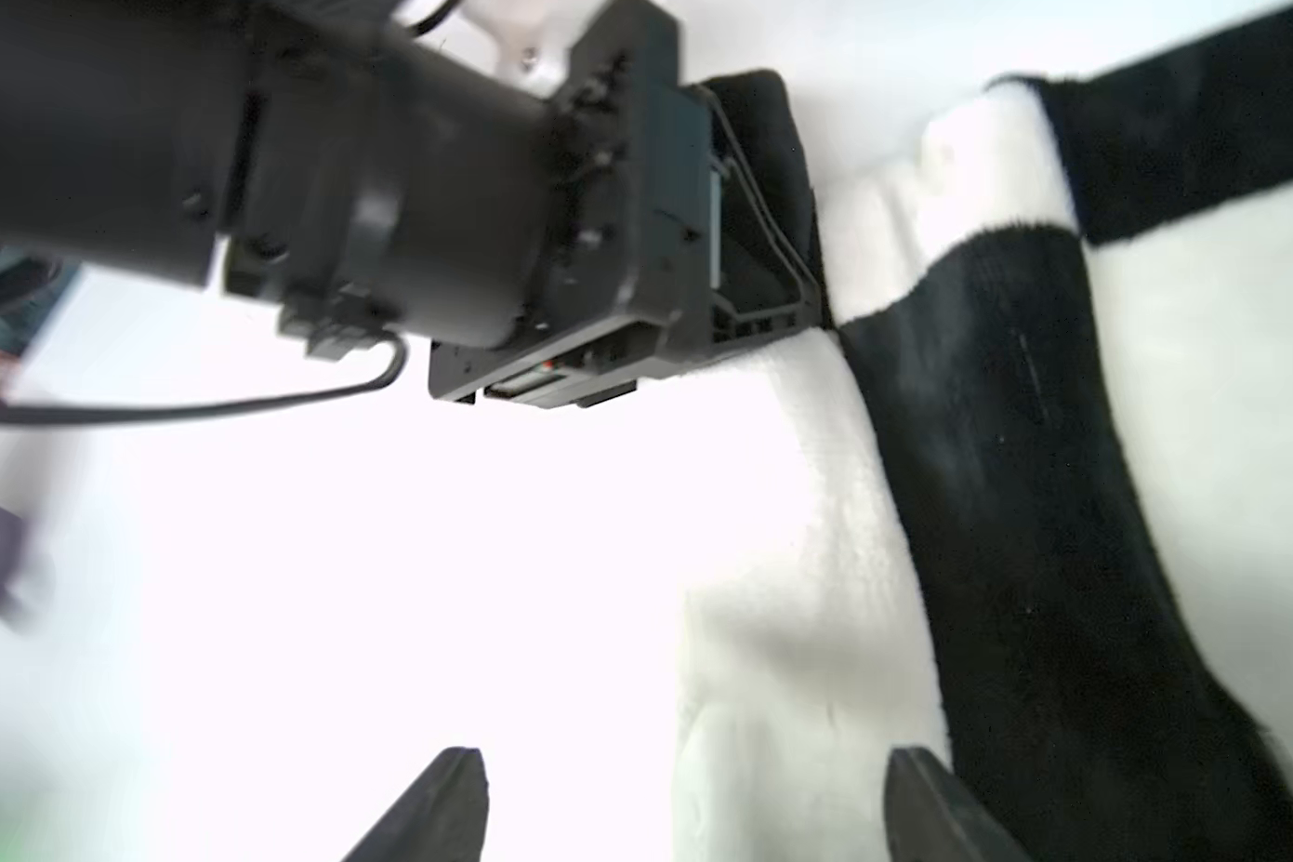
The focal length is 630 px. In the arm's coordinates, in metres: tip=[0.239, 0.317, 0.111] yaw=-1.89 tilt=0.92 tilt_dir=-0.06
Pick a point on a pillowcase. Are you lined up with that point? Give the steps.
Pillowcase: pixel (1041, 497)
Where the gripper would land, going straight down: (791, 752)
Gap right in the picture ≈ 0.071 m
Gap up in the picture ≈ 0.056 m
Picture right, in the arm's axes = (cos(yaw), sin(yaw)) = (cos(-1.89), sin(-1.89)) = (-0.314, -0.949)
Picture up, in the arm's axes = (-sin(yaw), cos(yaw)) = (0.949, -0.314)
Move = gap right * picture right + gap up * picture up = 0.071 * (-0.314, -0.949) + 0.056 * (0.949, -0.314) = (0.031, -0.085) m
Target = tip + move = (0.239, 0.317) + (0.031, -0.085) = (0.270, 0.232) m
Distance to move = sqrt(0.031^2 + (-0.085)^2) = 0.090 m
Lined up (within 0.02 m)? 0.090 >= 0.02, so no
